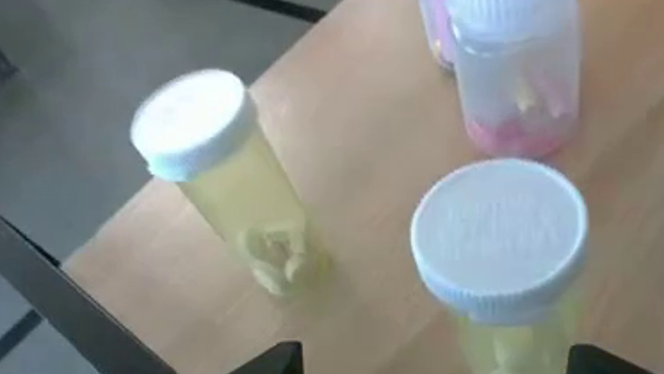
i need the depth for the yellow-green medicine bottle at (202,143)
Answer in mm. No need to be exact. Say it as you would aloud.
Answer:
one hundred eighteen millimetres
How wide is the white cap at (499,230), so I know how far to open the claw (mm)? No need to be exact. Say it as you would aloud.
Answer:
twenty-six millimetres
